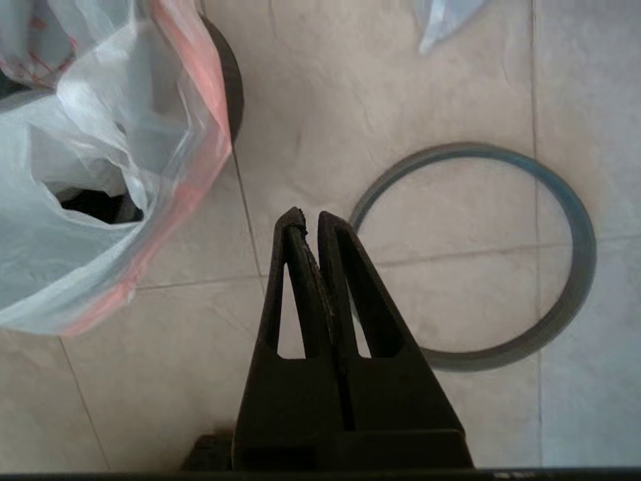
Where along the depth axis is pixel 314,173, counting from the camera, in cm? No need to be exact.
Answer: Roughly 46 cm
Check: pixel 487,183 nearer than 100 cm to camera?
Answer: Yes
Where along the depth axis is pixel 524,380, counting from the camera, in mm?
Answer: Roughly 511 mm
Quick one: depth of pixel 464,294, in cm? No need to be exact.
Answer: Roughly 49 cm
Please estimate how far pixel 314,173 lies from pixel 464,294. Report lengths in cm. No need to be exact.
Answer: Roughly 21 cm
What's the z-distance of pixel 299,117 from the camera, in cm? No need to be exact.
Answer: Roughly 44 cm
